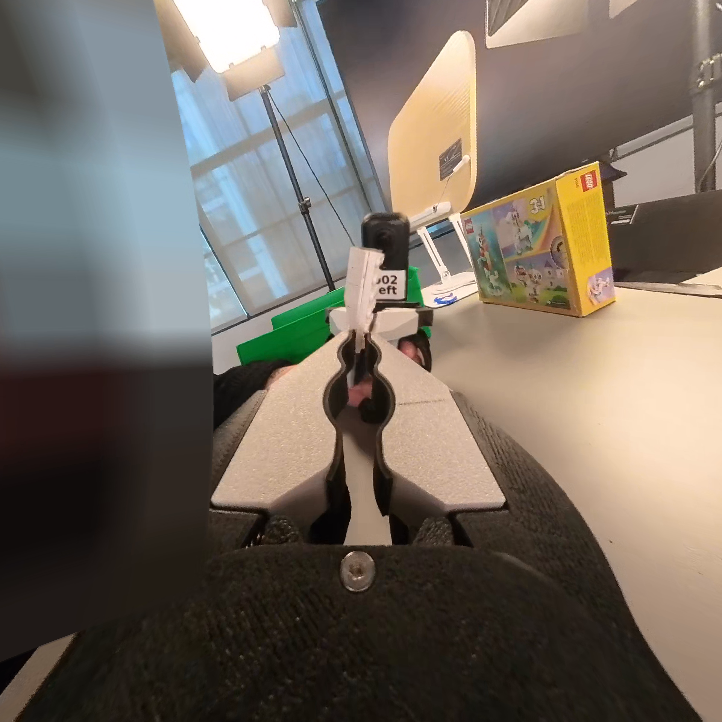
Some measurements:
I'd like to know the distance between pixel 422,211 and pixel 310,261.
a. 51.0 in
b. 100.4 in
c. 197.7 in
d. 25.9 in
b. 100.4 in

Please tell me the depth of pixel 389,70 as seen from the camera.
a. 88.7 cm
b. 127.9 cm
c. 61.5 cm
b. 127.9 cm

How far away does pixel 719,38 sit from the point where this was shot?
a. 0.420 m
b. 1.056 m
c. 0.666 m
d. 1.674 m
a. 0.420 m

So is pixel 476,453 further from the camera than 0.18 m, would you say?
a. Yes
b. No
b. No

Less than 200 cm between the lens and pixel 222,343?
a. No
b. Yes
a. No

